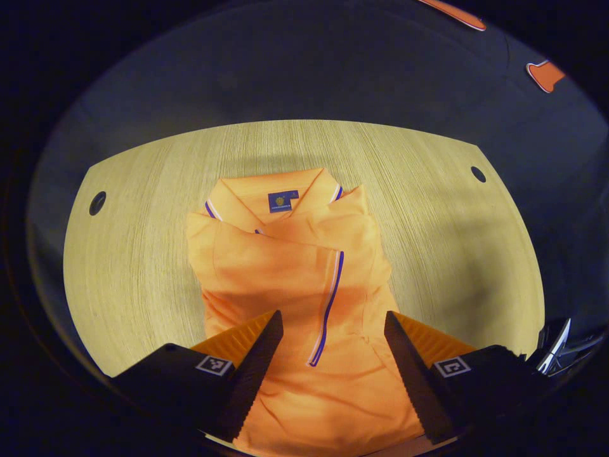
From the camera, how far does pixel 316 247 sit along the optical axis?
23.3cm

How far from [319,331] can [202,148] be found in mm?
373

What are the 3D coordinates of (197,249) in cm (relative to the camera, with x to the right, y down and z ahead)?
(-13.6, 2.8, 23.1)

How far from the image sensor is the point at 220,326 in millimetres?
191

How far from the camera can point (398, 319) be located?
120 mm

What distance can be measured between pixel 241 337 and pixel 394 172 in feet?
1.081

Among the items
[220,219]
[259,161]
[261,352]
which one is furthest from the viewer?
[259,161]

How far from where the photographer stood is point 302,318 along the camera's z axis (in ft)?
0.658

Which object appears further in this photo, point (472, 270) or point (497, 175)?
point (497, 175)

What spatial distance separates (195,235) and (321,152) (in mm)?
241

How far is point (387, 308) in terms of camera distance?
21.0 centimetres

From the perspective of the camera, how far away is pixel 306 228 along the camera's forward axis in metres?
0.245

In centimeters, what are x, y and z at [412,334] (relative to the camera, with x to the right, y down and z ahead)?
(6.5, 7.7, 9.8)

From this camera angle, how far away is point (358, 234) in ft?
0.774

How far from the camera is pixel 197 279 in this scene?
0.719ft

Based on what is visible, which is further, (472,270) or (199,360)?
(472,270)

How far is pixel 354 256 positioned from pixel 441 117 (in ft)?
1.234

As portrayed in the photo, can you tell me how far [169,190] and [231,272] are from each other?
0.638 feet

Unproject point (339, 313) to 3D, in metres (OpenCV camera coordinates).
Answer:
(0.036, 0.107, 0.204)

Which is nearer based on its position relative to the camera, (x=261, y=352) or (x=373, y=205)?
(x=261, y=352)

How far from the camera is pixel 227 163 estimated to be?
29.9cm

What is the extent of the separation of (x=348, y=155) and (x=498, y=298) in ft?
1.336

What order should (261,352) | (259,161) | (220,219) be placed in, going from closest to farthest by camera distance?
1. (261,352)
2. (220,219)
3. (259,161)
